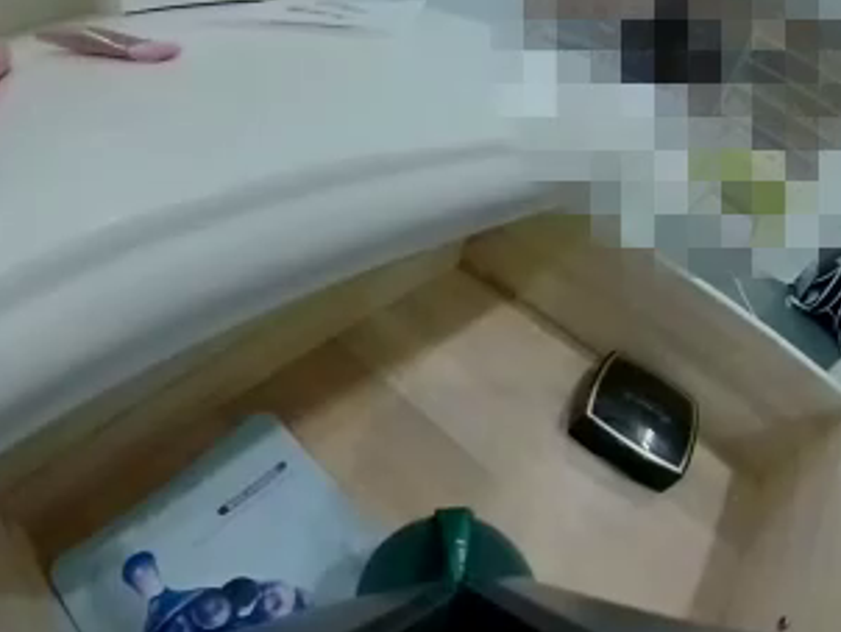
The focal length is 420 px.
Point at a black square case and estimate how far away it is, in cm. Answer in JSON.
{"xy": [633, 421], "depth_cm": 21.4}
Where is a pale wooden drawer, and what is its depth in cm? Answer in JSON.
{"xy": [795, 491], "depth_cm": 18.8}
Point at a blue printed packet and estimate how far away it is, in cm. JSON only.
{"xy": [196, 552], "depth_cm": 14.1}
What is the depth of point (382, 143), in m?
0.09
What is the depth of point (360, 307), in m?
0.23
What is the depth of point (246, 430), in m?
0.18
